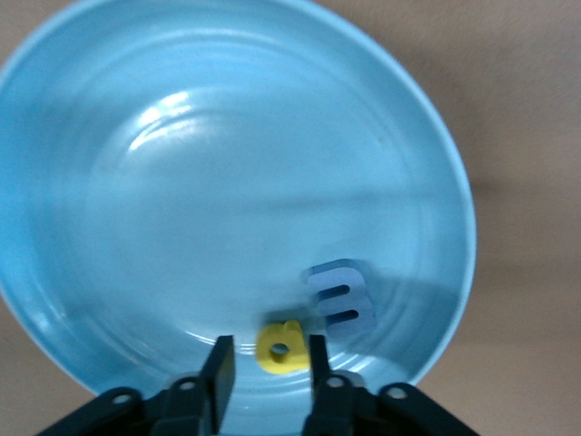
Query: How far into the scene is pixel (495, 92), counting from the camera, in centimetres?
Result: About 12.7 cm from the camera.
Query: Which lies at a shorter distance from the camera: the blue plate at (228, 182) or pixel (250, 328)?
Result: Should be the blue plate at (228, 182).
